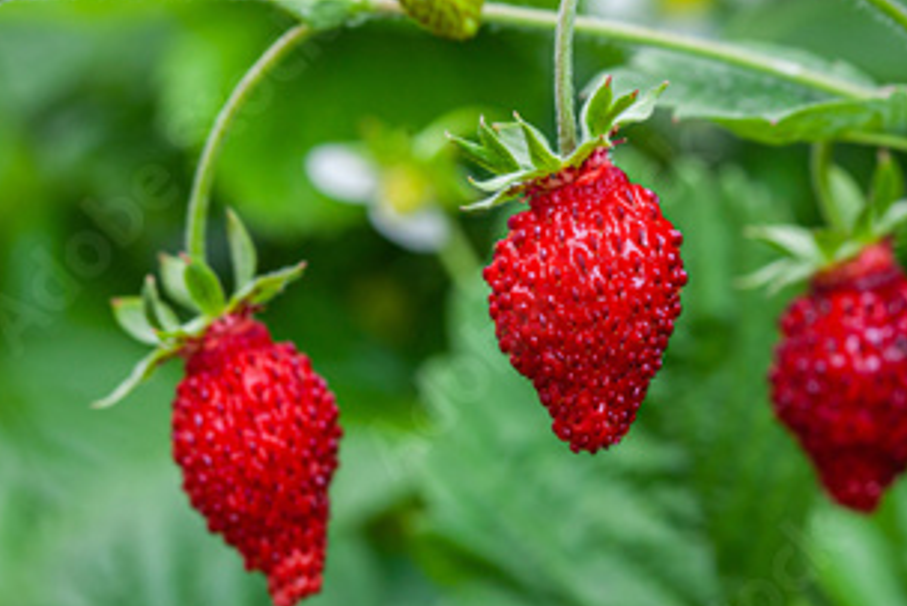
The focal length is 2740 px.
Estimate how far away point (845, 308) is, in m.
0.19
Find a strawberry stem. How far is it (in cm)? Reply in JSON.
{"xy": [571, 19], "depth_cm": 16.2}
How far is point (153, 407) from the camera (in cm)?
30.1
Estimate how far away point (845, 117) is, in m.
0.17
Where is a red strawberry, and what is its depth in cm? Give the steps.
Position in the image: (589, 297)
Endpoints: (586, 449), (595, 153)
Apparent span = √((595 − 586)² + (449 − 153)²) = 296 px
Physical span ≈ 1.8 cm
Depth = focal length × physical span ÷ apparent span = 2740 × 1.8 ÷ 296 = 16.7 cm
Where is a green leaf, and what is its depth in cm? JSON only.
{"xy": [732, 392], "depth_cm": 22.5}
